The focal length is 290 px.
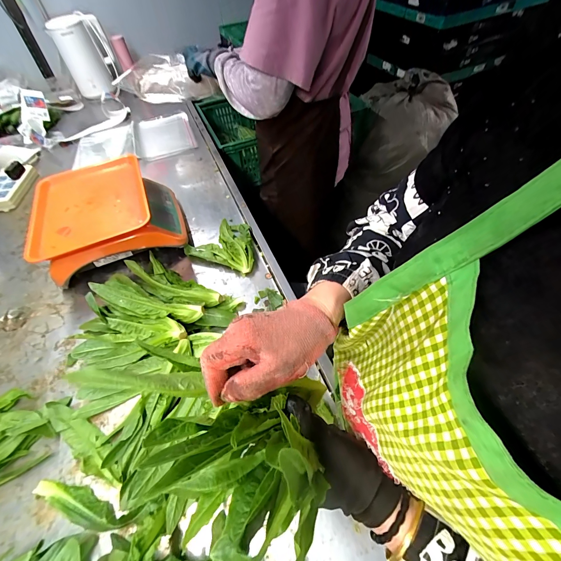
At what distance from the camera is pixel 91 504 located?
15.62 inches

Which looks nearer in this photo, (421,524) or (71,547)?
(421,524)

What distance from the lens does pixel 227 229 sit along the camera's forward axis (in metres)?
0.68

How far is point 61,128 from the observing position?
106.0 cm

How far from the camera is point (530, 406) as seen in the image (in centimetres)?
15.1

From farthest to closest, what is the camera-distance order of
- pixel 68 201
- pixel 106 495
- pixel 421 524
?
pixel 68 201
pixel 106 495
pixel 421 524

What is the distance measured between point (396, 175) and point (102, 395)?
4.260ft

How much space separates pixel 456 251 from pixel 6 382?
2.335ft

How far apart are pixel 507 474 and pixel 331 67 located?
2.264 ft

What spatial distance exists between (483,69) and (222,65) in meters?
1.15

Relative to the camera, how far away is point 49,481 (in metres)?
0.41

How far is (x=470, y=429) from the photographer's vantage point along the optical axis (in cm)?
14.5

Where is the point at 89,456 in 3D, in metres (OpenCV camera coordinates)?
(-0.285, 0.264, 0.427)

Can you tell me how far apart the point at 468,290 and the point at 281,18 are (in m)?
0.58

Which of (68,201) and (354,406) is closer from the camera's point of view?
(354,406)

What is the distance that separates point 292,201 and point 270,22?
427 mm

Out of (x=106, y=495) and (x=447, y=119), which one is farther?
(x=447, y=119)

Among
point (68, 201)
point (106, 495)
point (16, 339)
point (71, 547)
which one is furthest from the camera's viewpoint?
point (68, 201)

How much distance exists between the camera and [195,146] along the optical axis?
92.6 cm

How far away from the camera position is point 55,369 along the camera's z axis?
0.52 metres

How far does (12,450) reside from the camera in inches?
16.83

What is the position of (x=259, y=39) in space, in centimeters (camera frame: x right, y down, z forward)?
(-3.9, -43.9, 52.0)

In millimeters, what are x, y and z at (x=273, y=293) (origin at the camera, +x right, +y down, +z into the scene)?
(-14, 26, 585)
